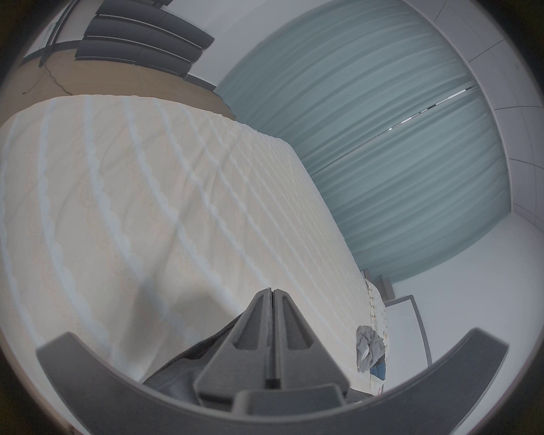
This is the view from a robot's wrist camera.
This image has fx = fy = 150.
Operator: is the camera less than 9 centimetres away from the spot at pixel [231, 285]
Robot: nope
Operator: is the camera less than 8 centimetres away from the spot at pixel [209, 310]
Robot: nope
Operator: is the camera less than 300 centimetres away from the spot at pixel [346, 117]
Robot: yep
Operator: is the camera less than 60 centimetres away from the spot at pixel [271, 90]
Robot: nope
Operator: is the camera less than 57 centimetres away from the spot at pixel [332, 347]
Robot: yep
